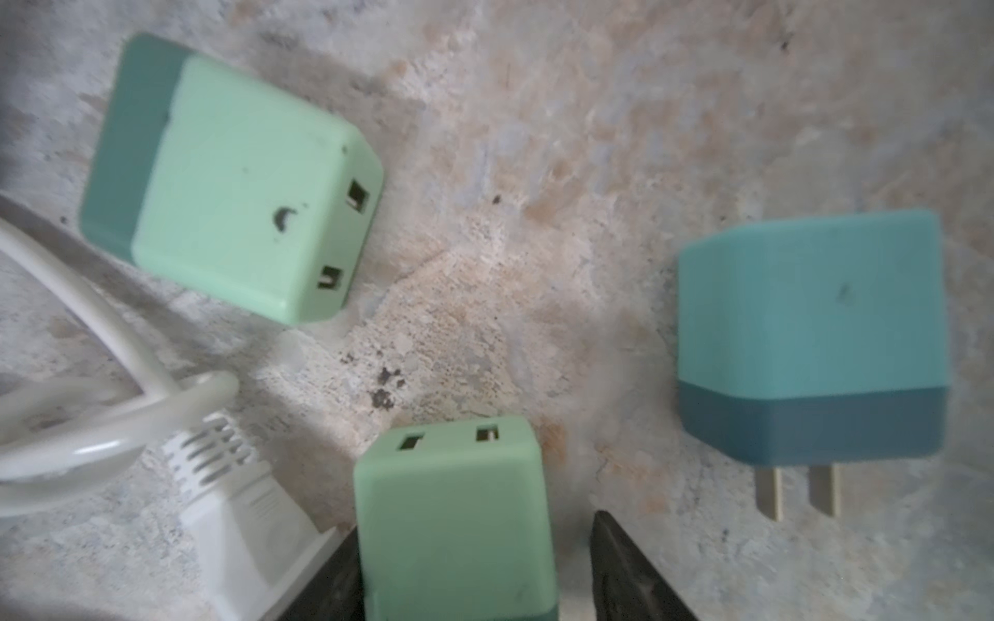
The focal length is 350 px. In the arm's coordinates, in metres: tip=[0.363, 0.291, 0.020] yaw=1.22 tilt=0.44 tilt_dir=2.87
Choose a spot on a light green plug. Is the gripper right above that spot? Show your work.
Light green plug: pixel (457, 516)
Where the gripper would land: (474, 533)
Error right in the image ≈ -0.003 m
Error up in the image ≈ 0.016 m
Image right, in the arm's axes = (cos(yaw), sin(yaw)) = (cos(1.22), sin(1.22)) = (0.344, 0.939)
Image up, in the arm's axes = (-sin(yaw), cos(yaw)) = (-0.939, 0.344)
Move = error right × image right + error up × image up = -0.003 × (0.344, 0.939) + 0.016 × (-0.939, 0.344) = (-0.016, 0.003) m
Goal = tip + move = (0.363, 0.291) + (-0.016, 0.003) = (0.347, 0.294) m
Distance to move = √((-0.016)² + 0.003²) = 0.016 m
Lined up (within 0.02 m)? 0.016 < 0.02, so yes
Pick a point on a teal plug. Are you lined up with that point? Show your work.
Teal plug: pixel (812, 333)
Where the gripper would land: (474, 533)
Error right in the image ≈ 0.066 m
Error up in the image ≈ 0.051 m
Image right, in the arm's axes = (cos(yaw), sin(yaw)) = (cos(1.22), sin(1.22)) = (0.344, 0.939)
Image up, in the arm's axes = (-sin(yaw), cos(yaw)) = (-0.939, 0.344)
Move = error right × image right + error up × image up = 0.066 × (0.344, 0.939) + 0.051 × (-0.939, 0.344) = (-0.025, 0.080) m
Goal = tip + move = (0.363, 0.291) + (-0.025, 0.080) = (0.338, 0.371) m
Distance to move = √((-0.025)² + 0.080²) = 0.084 m
Lined up (within 0.02 m)? 0.084 ≥ 0.02, so no
